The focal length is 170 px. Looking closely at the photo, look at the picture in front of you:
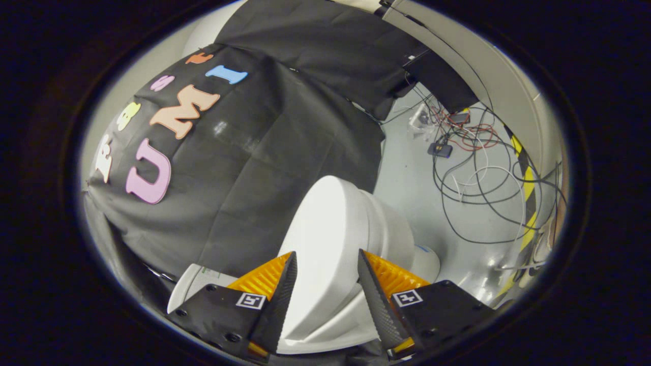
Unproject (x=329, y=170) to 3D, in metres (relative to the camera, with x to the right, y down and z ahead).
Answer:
(0.001, -0.112, 0.843)

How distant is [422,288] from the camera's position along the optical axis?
0.064 meters

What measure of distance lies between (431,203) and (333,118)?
0.738m

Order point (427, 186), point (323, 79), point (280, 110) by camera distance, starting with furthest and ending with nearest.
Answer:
point (323, 79), point (280, 110), point (427, 186)

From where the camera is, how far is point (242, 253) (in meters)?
0.588

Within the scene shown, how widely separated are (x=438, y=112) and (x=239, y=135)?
0.952 metres

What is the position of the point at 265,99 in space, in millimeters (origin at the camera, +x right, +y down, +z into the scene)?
(-343, -555, 725)

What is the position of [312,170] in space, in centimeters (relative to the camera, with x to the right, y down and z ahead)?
(-8.5, -11.0, 80.0)

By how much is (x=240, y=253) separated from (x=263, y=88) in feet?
3.228

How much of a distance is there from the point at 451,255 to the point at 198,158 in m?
1.006

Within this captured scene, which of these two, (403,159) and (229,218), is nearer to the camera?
(229,218)

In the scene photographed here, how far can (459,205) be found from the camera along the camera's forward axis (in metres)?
0.395

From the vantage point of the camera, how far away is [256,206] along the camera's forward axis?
0.652 meters

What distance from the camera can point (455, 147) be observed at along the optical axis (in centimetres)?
47.2

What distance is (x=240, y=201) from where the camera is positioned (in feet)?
2.046

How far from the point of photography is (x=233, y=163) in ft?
2.052

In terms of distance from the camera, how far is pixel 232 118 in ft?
2.061

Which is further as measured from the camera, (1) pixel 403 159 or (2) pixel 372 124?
(2) pixel 372 124

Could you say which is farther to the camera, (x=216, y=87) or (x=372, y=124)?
(x=372, y=124)

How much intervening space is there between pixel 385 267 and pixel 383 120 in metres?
1.248

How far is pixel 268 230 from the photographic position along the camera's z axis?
66.1cm

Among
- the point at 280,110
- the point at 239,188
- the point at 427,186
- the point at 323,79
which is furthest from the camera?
the point at 323,79

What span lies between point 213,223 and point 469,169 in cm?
97.2
